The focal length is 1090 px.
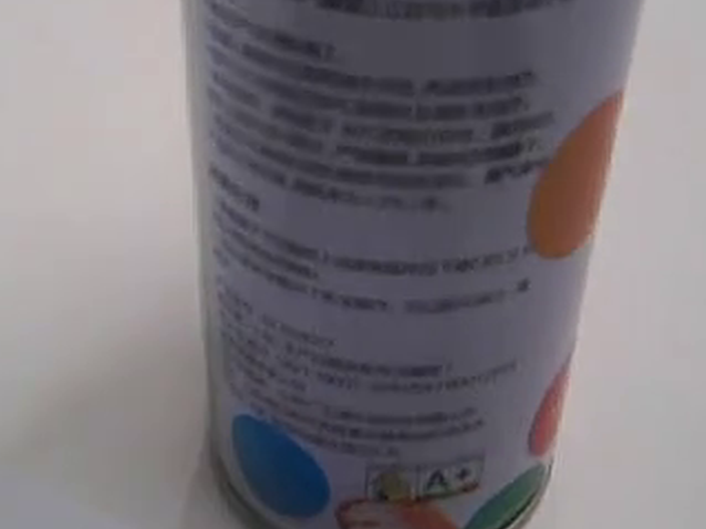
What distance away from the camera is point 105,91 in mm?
279

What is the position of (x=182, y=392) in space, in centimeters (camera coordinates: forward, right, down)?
(20.5, -3.2, 2.4)

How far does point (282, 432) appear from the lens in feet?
0.53

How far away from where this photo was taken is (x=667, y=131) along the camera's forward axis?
275 millimetres

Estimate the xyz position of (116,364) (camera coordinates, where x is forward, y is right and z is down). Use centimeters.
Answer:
(20.9, -4.5, 1.9)

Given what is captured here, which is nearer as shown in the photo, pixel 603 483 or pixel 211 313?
pixel 211 313

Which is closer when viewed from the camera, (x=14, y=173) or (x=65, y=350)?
(x=65, y=350)

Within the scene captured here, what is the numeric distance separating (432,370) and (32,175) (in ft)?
0.46

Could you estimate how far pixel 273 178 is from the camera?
0.13 meters

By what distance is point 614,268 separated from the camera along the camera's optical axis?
0.772 feet

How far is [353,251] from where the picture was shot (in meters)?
0.13

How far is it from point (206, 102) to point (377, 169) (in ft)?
0.09

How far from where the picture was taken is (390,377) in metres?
0.15

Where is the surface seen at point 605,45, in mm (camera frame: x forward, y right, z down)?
(125, 29, -25)

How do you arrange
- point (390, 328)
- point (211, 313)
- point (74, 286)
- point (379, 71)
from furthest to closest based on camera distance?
point (74, 286), point (211, 313), point (390, 328), point (379, 71)

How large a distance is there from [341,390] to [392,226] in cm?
3.0

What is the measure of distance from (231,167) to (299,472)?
0.05 m

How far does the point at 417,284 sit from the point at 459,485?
0.04 metres

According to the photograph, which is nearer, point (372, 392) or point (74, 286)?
point (372, 392)

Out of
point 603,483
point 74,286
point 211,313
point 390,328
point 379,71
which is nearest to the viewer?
point 379,71

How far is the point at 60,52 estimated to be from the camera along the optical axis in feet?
0.96

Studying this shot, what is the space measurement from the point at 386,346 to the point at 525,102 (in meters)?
0.04

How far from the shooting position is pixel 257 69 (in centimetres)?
12.4
